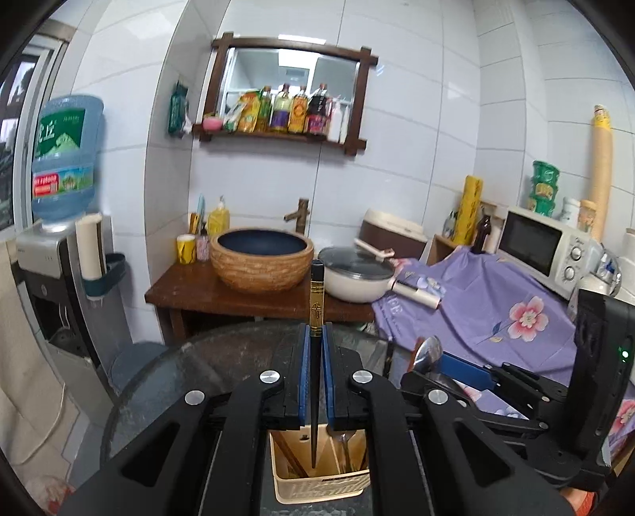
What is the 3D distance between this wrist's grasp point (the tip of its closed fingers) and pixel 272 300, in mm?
657

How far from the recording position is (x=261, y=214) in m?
1.079

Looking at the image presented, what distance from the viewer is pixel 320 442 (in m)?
0.239

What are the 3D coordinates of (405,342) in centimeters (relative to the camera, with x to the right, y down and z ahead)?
(29.4, 25.4, 75.2)

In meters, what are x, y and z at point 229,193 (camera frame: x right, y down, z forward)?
(-0.398, -0.333, 1.021)

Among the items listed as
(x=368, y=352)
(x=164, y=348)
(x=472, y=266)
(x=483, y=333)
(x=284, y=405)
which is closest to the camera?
(x=284, y=405)

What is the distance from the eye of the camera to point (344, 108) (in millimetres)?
927

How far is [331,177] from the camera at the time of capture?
1059mm

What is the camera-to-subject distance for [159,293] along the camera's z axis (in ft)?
2.259

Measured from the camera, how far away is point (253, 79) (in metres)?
0.835

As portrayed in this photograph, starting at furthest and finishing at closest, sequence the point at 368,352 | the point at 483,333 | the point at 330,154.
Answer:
the point at 330,154
the point at 483,333
the point at 368,352

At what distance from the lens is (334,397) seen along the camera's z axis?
0.239 ft

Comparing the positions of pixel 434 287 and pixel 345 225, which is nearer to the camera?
pixel 434 287

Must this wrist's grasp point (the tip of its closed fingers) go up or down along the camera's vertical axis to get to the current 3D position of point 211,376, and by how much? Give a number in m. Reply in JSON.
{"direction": "down", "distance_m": 0.197}

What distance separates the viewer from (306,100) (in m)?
0.835

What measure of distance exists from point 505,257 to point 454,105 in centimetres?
85.7

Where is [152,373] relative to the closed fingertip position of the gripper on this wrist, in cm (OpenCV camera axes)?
(-35.3, 19.4, 26.8)

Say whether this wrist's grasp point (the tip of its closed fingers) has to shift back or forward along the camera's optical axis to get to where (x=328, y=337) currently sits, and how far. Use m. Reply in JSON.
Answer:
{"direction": "back", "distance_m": 0.023}

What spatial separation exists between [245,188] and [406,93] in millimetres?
926

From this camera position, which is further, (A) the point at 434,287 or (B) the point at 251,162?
(B) the point at 251,162

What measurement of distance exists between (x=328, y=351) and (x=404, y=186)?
1.188m

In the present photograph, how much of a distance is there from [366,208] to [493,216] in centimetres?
63.2

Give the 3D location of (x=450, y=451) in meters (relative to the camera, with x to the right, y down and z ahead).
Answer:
(0.036, 0.050, 0.044)

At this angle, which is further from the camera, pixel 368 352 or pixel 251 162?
pixel 251 162

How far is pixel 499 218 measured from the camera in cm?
86.9

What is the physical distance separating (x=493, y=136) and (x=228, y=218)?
4.730 ft

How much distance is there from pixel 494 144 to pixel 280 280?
1280 mm
